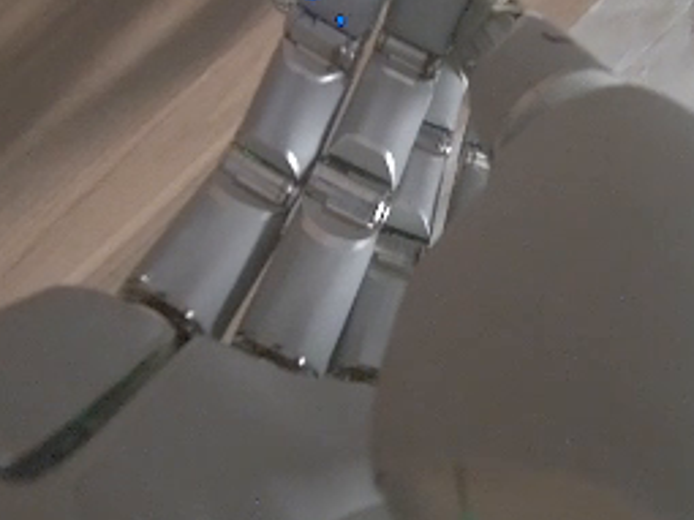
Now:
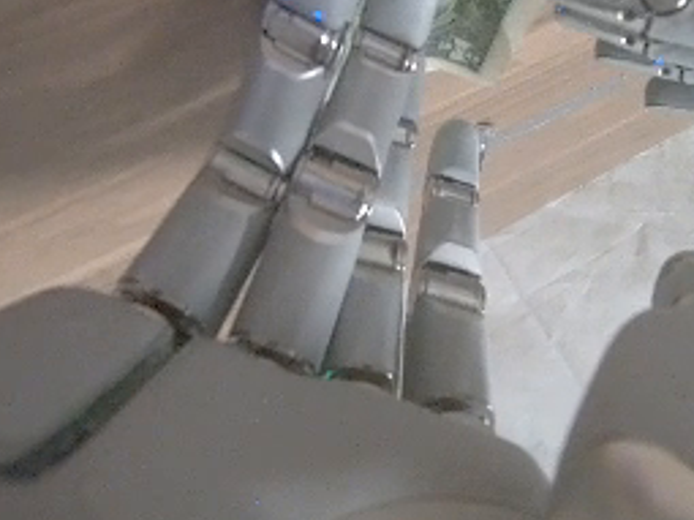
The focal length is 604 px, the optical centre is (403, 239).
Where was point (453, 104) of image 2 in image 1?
out of view
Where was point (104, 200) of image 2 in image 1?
[197, 99]
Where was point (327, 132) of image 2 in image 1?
moved
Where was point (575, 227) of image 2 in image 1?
[624, 21]
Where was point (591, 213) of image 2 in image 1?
[638, 2]
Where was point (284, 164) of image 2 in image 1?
moved
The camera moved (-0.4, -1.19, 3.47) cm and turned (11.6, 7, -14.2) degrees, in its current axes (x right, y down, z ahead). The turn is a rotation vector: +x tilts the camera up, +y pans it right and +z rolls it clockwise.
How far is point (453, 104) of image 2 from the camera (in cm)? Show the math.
Same point in image 1: out of view, so can't triangulate
Estimated depth ~ 24.5 cm
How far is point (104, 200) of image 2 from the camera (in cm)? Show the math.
Same point in image 1: (197, 99)
Lens distortion: small, but non-square pixels can throw off triangulation
Estimated depth ~ 16.9 cm
